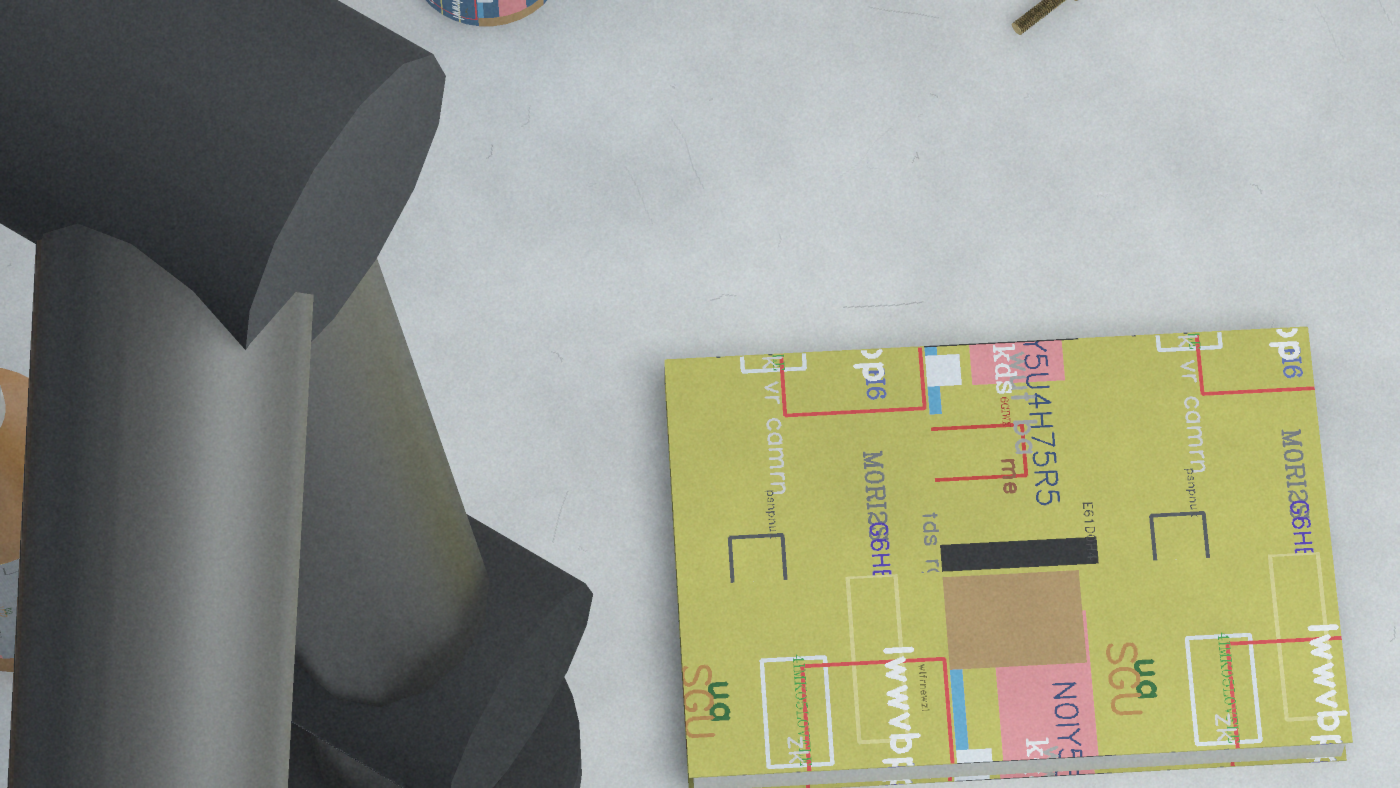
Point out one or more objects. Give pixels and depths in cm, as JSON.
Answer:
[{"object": "book", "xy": [1004, 561], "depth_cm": 206.5}]

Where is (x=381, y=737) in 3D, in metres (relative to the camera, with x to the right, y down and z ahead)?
(-0.107, 0.116, 1.877)

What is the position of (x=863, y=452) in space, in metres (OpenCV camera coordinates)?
(0.061, 0.022, 2.082)

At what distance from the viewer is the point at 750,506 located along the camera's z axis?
2.07 metres

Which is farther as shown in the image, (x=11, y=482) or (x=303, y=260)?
(x=11, y=482)

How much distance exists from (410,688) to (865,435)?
29.0 centimetres

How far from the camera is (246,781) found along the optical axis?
1405 millimetres

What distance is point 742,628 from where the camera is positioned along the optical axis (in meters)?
2.06

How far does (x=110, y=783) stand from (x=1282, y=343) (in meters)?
0.81

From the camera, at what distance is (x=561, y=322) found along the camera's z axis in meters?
2.12

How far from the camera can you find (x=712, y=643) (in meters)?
2.05

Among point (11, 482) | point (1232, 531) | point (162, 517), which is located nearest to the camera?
point (162, 517)

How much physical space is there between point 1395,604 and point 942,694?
17.8 centimetres

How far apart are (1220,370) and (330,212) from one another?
750mm

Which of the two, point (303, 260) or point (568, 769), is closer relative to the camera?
point (303, 260)

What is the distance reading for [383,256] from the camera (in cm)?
213.5

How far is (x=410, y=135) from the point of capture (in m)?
1.43

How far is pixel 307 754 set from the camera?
2.02 m
